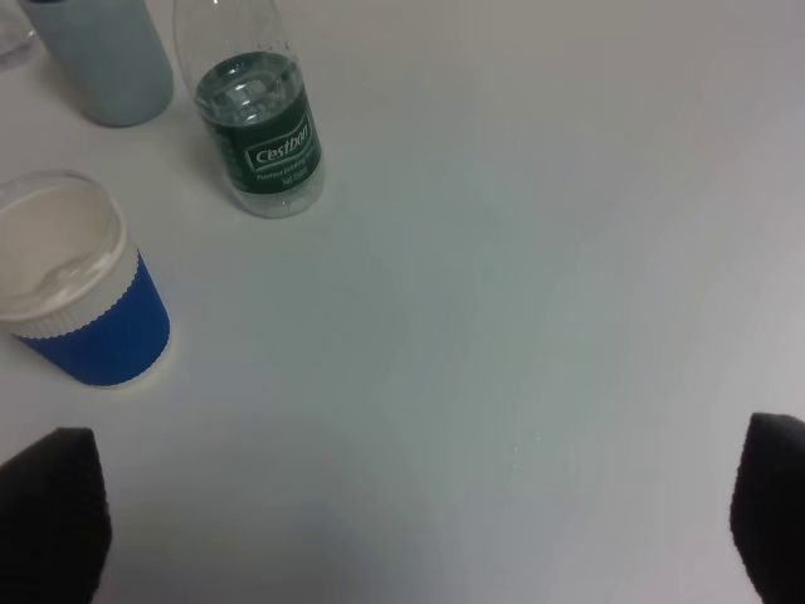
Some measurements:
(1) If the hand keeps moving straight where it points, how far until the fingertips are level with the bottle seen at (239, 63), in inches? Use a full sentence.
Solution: Looking down the gripper's axis, the fingertips are behind the bottle seen at (239, 63) by 11.1 in.
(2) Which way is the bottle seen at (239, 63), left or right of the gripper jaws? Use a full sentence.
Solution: From the hand's current position, the bottle seen at (239, 63) is to the left.
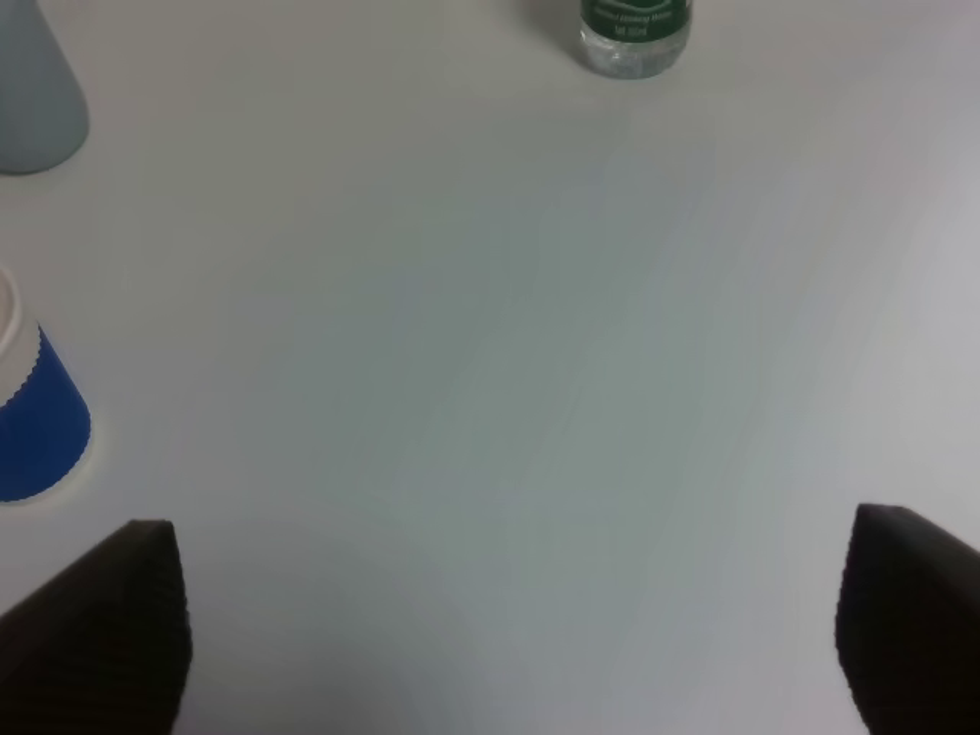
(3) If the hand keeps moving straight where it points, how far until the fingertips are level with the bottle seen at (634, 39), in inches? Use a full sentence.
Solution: Looking down the gripper's axis, the fingertips are behind the bottle seen at (634, 39) by 16.6 in.
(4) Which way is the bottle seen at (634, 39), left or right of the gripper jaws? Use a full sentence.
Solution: From the hand's current position, the bottle seen at (634, 39) is to the right.
